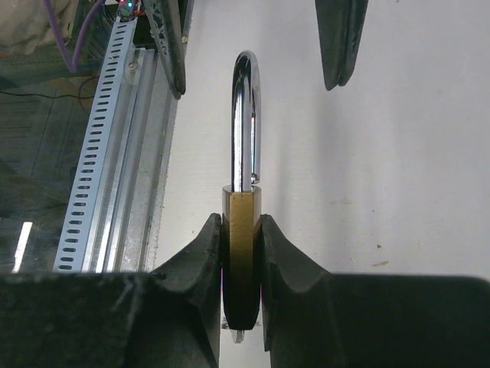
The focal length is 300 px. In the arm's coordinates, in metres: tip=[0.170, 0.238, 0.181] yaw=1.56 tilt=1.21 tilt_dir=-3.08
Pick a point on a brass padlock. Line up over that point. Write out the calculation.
Brass padlock: at (242, 197)
Going straight down, the gripper lands at: (243, 221)
Offset right in the picture ≈ 0.007 m
Offset up in the picture ≈ 0.001 m
Picture right, in the arm's axes = (cos(yaw), sin(yaw)) = (cos(1.56), sin(1.56)) = (0.011, 1.000)
Picture up, in the arm's axes = (-sin(yaw), cos(yaw)) = (-1.000, 0.011)
Move = offset right · picture right + offset up · picture up = 0.007 · (0.011, 1.000) + 0.001 · (-1.000, 0.011) = (-0.001, 0.007) m
Goal = tip + move = (0.170, 0.238) + (-0.001, 0.007) = (0.169, 0.245) m
Distance to move = √((-0.001)² + 0.007²) = 0.007 m
Lined up already (within 0.02 m)? 0.007 < 0.02, so yes
